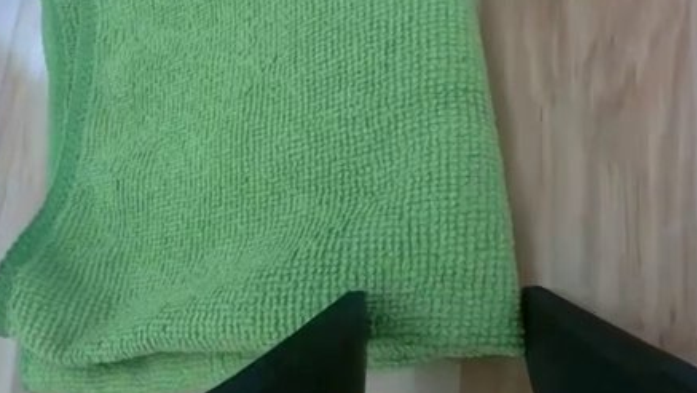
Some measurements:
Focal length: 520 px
What's farther from the viewpoint: point (303, 349) or point (241, 146)?
[A] point (303, 349) [B] point (241, 146)
Answer: [B]
Judging from the image, how far is point (348, 358) from point (661, 104)?
[A] 0.048 metres [B] 0.080 metres [C] 0.029 metres
Answer: [B]
camera to point (348, 358) distance pls
[A] 0.081 metres [B] 0.160 metres
Answer: [A]
So how far away from us is point (661, 104) in this picture?
[A] 0.053 metres [B] 0.015 metres [C] 0.100 metres [D] 0.028 metres
Answer: [C]
Compare the depth of point (141, 377) and point (665, 374); which is closer to the camera?
[A] point (141, 377) [B] point (665, 374)
Answer: [B]
Kindly provide the distance between point (535, 98) and point (303, 349).
[A] 0.076 metres [B] 0.020 metres [C] 0.039 metres [D] 0.010 metres
Answer: [A]
how far point (141, 377) from point (241, 146)
[A] 0.141 metres [B] 0.071 metres
Answer: [B]
